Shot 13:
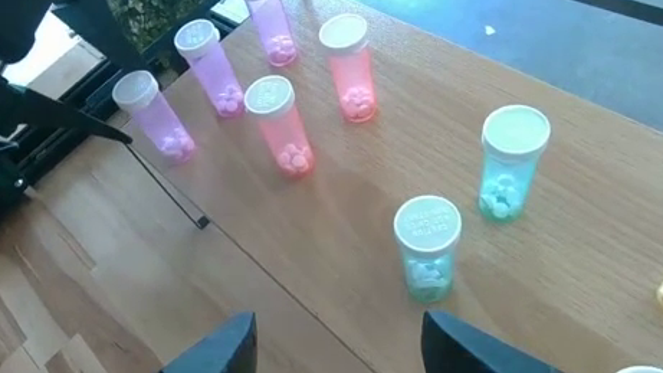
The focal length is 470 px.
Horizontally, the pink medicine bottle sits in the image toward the left.
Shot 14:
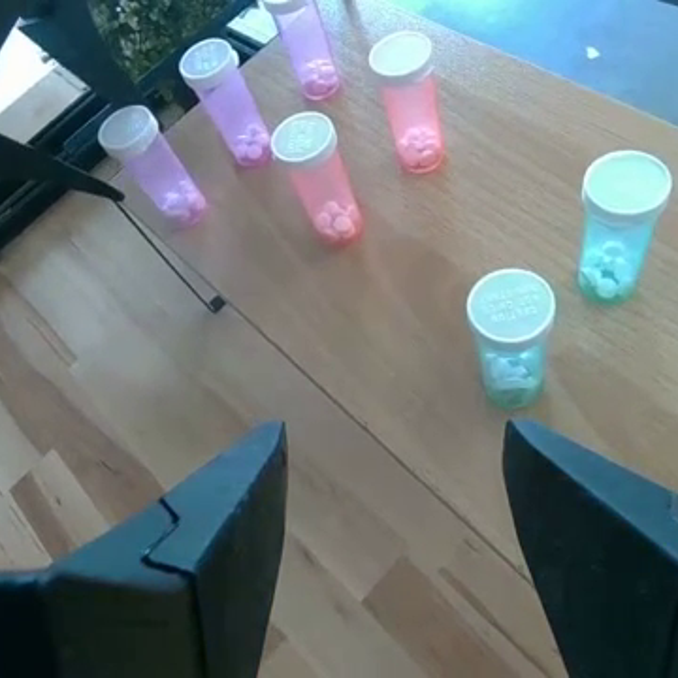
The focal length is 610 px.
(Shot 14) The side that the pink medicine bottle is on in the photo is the left.
